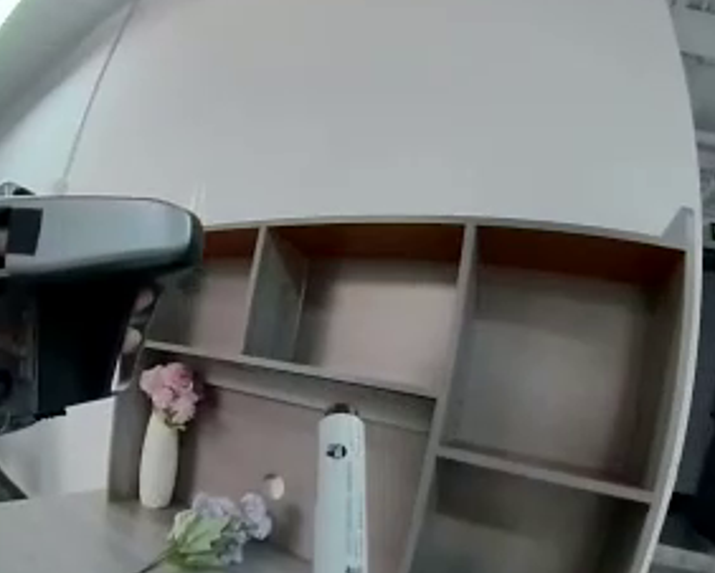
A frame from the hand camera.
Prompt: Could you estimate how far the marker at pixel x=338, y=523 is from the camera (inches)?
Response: It's roughly 3.8 inches from the lens.

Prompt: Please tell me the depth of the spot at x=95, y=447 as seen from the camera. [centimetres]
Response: Estimated at 90.4 centimetres.

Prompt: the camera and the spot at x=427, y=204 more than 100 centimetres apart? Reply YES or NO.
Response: NO

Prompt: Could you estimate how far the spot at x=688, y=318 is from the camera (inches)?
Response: I'd say 13.5 inches.

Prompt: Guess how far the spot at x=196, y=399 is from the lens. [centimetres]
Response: Somewhere near 68.9 centimetres.

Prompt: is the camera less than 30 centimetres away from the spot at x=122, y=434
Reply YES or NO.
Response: NO

